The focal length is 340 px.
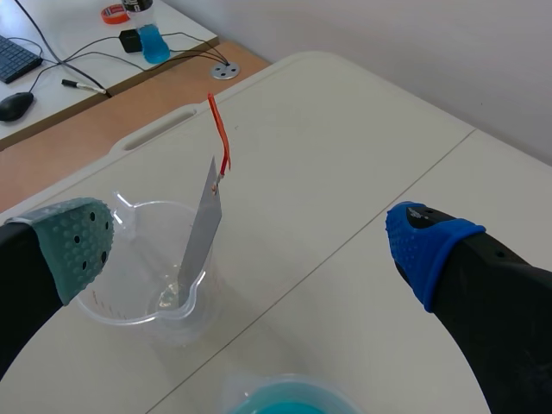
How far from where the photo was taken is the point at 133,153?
0.403 m

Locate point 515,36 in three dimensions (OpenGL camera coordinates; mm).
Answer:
(314, 225, -445)

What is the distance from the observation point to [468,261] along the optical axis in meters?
0.079

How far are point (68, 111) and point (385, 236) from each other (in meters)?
0.817

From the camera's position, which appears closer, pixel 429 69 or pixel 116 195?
pixel 116 195

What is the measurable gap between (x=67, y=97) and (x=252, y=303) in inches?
31.84

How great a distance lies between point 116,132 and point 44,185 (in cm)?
18.3

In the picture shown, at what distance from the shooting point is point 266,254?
324 millimetres

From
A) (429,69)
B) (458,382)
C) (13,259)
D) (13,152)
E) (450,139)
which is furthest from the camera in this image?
(13,152)

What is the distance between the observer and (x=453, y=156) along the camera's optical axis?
0.380m

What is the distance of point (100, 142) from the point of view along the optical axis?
73.8 centimetres

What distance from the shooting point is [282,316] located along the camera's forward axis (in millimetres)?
289

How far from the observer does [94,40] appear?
0.970 m

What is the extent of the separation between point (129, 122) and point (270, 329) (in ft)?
2.182

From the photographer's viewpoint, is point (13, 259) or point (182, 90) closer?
point (13, 259)

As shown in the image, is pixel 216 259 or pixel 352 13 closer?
pixel 216 259

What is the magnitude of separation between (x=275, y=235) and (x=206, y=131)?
173 millimetres

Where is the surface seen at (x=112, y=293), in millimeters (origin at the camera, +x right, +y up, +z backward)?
(-125, -66, -248)

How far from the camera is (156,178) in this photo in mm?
381

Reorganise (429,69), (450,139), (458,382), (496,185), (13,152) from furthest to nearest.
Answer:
(13,152) > (429,69) > (450,139) > (496,185) > (458,382)

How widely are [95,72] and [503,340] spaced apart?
103.9 cm

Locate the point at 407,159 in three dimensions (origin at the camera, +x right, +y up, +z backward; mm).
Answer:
(144, 51, -382)

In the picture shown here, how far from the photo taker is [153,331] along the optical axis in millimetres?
283
